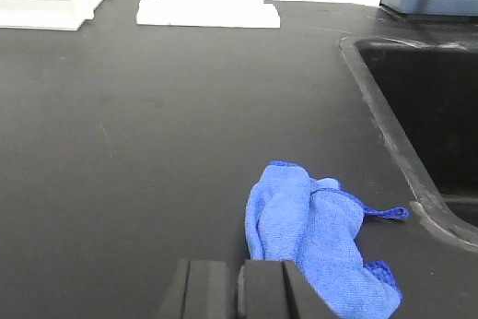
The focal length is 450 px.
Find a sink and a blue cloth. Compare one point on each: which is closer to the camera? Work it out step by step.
Sink: pixel (457, 112), depth ≈ 73.2 cm
Blue cloth: pixel (319, 242), depth ≈ 26.6 cm
Comparison: 26.6 < 73.2
Closer: blue cloth
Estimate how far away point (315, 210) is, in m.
0.293
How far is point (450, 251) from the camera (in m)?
0.331
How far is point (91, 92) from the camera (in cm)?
50.9
